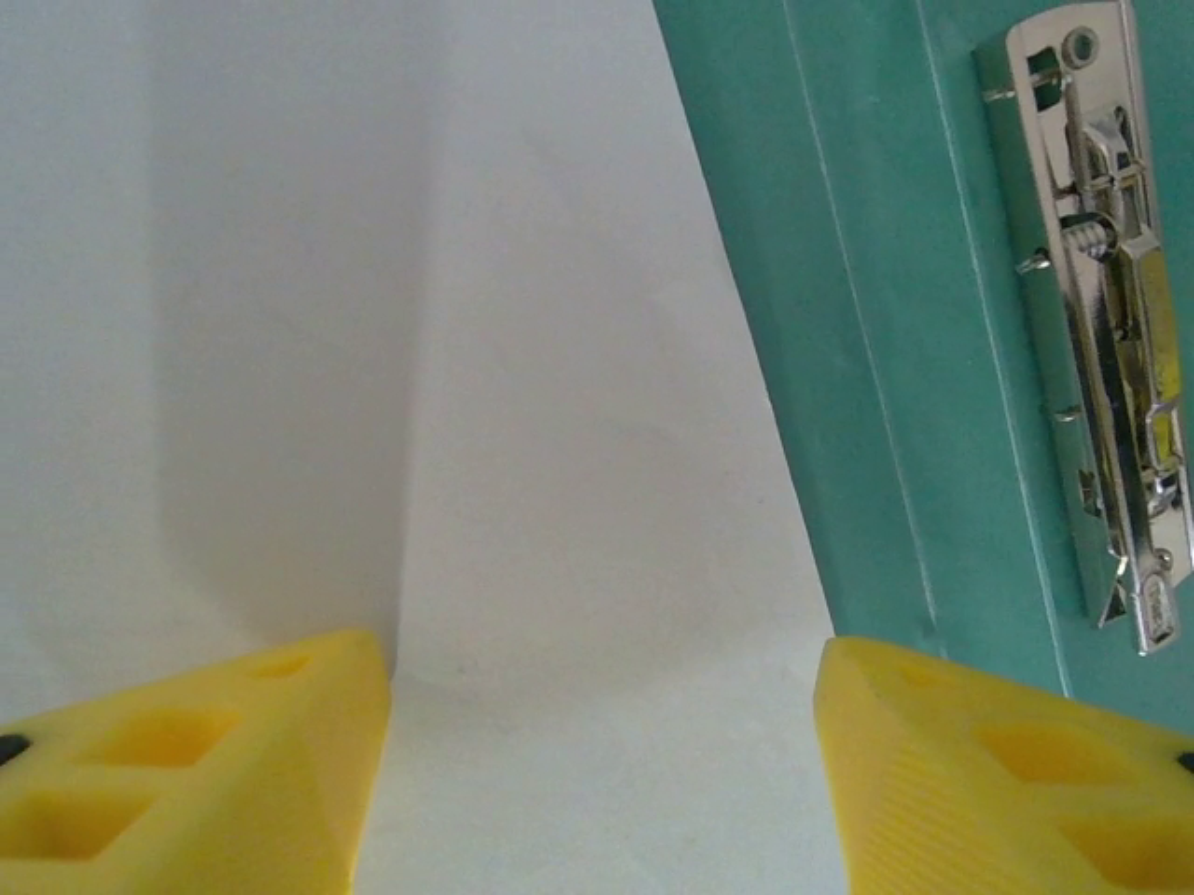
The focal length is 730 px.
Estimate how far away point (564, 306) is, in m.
0.092
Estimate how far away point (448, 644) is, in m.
0.094
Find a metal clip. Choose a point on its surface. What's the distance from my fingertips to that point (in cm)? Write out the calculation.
Where the fingertips would meet: at (601, 672), depth: about 9.5 cm
Metal clip: at (1064, 92), depth: about 10.3 cm
Forward = object depth - fingertip depth = 10.3 - 9.5 = 0.8 cm
Right of the fingertips: about 6.6 cm
Down from the fingertips: about -8.0 cm
Distance = sqrt(forward^2 + right^2 + down^2) = sqrt(0.8^2 + 6.6^2 + (-8.0)^2) = 10.4 cm
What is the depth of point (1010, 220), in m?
0.108
